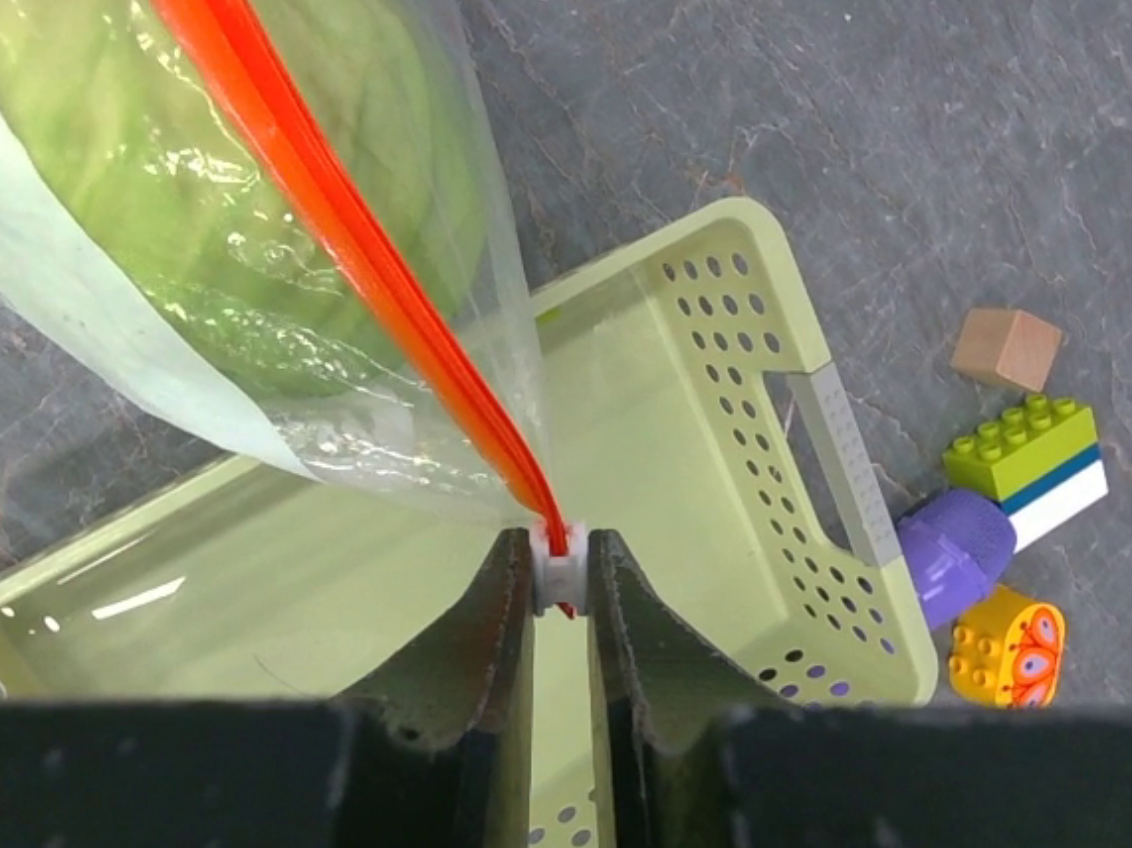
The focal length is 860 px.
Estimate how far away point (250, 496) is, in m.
0.31
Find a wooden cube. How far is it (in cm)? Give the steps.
Position in the image: (1006, 345)
Endpoints: (994, 386), (1019, 312)
Size in the image = √((1019 − 994)² + (386 − 312)²) = 78 px
Real size ≈ 3.4 cm
Depth = focal length × real size / size in the image = 860 × 3.4 / 78 = 37.5 cm
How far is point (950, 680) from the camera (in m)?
0.44
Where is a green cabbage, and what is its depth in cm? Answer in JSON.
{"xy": [147, 167], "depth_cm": 11.4}
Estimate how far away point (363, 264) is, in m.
0.11
